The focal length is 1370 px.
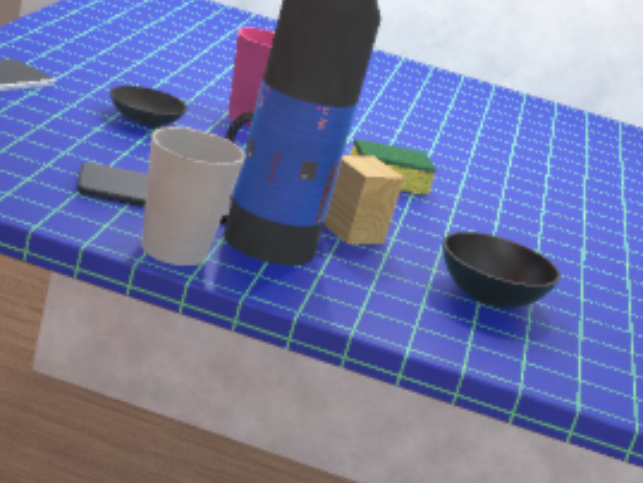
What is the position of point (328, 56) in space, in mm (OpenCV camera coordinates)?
(6, -159, 1171)

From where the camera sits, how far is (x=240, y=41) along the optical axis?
1571 mm

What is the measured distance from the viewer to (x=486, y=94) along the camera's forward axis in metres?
2.04

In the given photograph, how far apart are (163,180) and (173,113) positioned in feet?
1.16

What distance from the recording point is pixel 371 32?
1.18m

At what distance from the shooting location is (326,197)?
1.24 m

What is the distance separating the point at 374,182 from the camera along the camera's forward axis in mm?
1319

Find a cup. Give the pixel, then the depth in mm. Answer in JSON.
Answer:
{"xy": [187, 192], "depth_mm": 1149}

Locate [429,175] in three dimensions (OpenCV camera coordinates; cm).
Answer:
(11.8, -7.3, 152.2)

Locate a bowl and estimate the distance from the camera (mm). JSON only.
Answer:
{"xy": [147, 106], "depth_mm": 1548}

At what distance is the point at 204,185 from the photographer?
114.8cm

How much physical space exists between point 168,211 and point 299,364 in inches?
46.76

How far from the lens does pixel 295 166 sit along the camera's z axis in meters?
1.21

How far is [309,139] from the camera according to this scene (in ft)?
3.93
